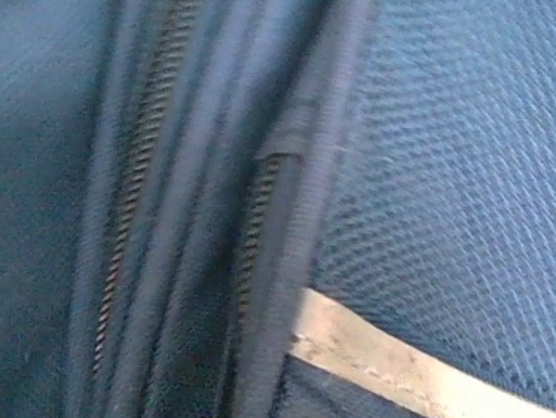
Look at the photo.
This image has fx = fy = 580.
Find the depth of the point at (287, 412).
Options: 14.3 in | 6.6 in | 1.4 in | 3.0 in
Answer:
3.0 in
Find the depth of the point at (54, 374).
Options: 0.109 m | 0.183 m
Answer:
0.109 m
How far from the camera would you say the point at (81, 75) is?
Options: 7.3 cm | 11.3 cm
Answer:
11.3 cm
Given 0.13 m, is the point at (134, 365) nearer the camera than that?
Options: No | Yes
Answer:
Yes
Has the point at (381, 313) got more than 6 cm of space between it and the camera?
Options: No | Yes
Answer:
Yes
